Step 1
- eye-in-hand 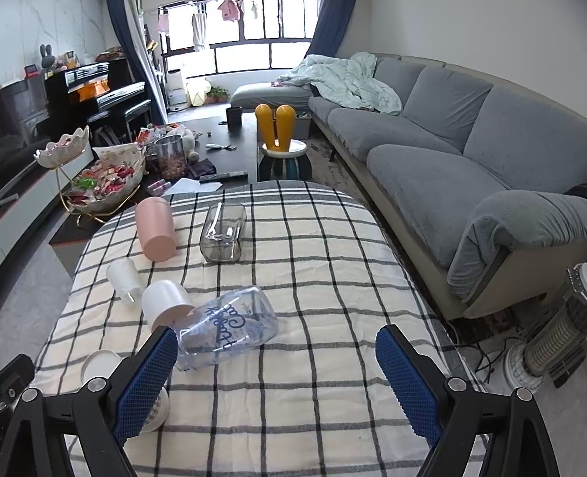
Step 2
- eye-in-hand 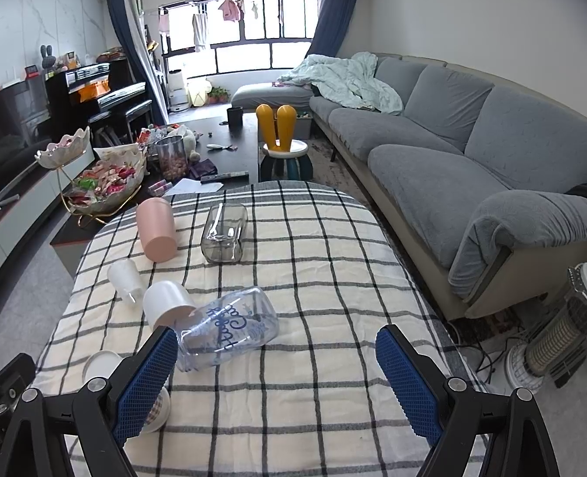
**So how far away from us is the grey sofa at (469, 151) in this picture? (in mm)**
roughly 1156 mm

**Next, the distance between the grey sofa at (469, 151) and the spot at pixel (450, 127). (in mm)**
roughly 245 mm

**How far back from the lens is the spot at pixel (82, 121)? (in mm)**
roughly 1666 mm

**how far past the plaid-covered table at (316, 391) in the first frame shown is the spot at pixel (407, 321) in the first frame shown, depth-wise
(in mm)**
roughly 69 mm

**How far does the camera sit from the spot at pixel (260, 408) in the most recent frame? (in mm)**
roughly 246 mm

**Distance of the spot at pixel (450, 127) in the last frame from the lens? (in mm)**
roughly 1302 mm

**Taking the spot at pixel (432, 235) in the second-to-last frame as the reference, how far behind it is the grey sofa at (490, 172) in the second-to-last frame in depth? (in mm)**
roughly 285 mm

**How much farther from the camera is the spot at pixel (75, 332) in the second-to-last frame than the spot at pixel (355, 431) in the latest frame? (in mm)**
66 mm

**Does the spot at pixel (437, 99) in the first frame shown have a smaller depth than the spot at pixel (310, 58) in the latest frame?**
yep

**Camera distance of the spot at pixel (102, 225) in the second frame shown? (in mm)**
roughly 655 mm

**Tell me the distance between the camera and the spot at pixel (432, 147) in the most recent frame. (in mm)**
roughly 1231 mm

